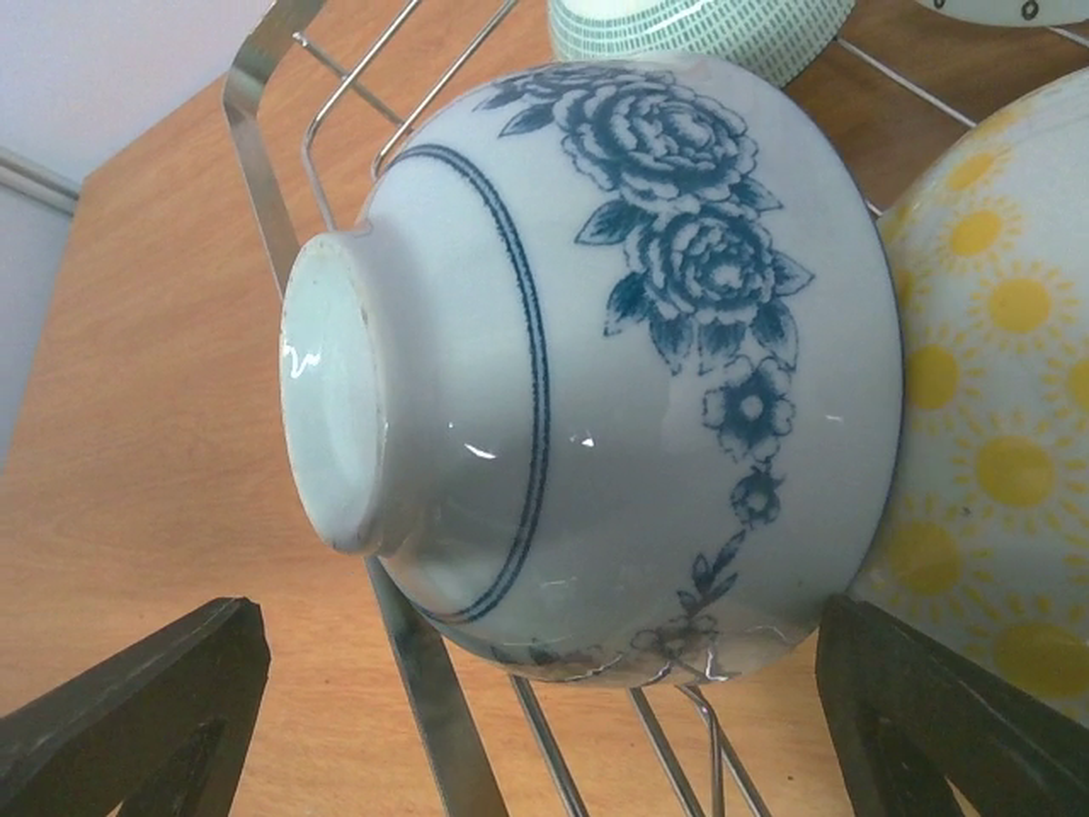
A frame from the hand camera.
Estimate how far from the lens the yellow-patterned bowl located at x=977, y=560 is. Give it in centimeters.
7.6 cm
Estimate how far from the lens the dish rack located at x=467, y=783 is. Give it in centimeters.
11.5 cm
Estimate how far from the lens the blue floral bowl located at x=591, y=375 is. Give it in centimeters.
7.4 cm
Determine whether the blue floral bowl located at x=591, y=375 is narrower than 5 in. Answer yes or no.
yes
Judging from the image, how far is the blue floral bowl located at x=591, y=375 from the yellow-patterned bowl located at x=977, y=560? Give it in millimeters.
50 mm
